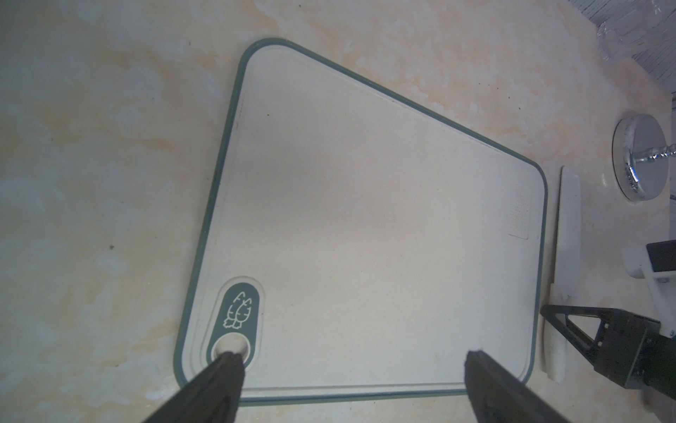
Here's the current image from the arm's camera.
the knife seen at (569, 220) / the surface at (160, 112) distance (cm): 53
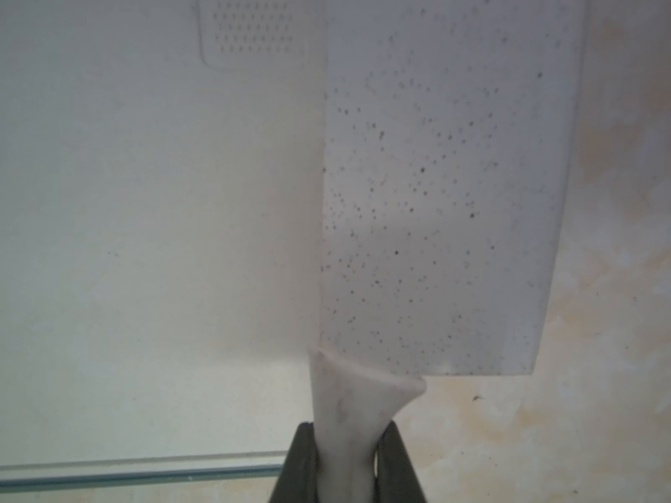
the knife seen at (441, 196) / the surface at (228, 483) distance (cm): 17
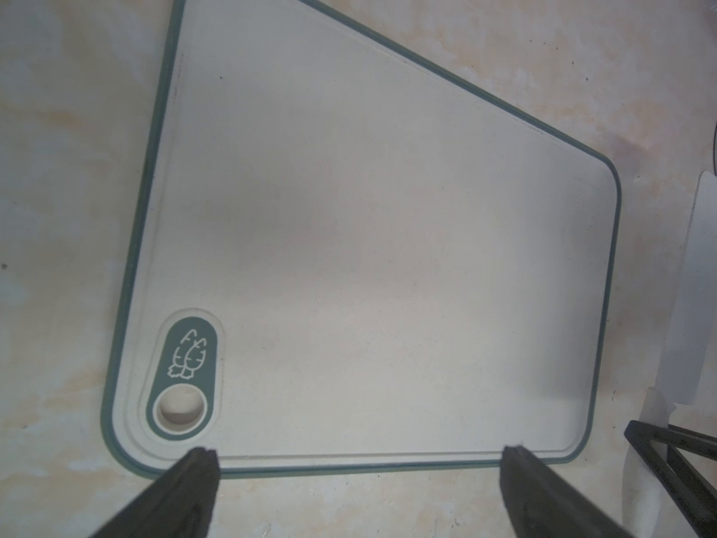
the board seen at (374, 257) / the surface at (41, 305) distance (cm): 19
